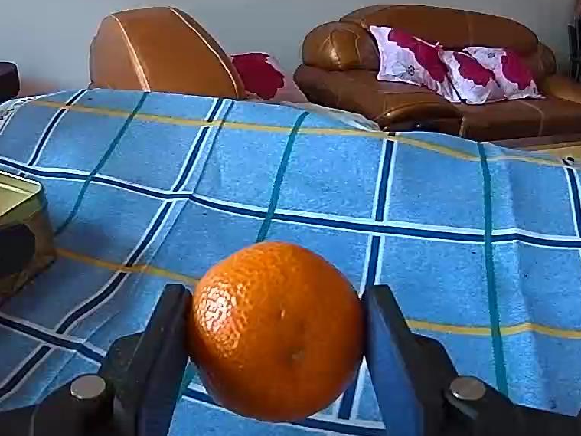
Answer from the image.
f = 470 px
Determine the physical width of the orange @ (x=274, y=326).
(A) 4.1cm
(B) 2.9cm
(A)

